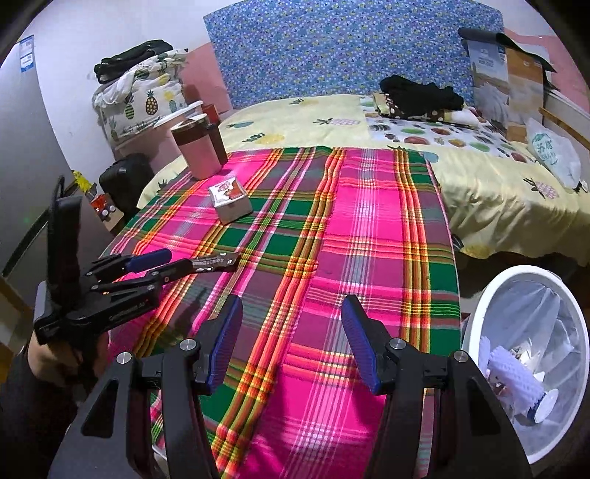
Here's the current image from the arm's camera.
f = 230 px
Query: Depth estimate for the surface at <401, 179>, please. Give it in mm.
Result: 328 mm
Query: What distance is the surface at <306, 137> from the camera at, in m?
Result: 0.721 m
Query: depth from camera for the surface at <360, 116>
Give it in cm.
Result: 87.2 cm
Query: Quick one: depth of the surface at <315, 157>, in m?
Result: 0.416 m
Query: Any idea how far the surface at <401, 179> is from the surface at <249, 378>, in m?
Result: 0.349 m
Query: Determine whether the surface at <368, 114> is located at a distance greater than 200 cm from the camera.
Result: nope
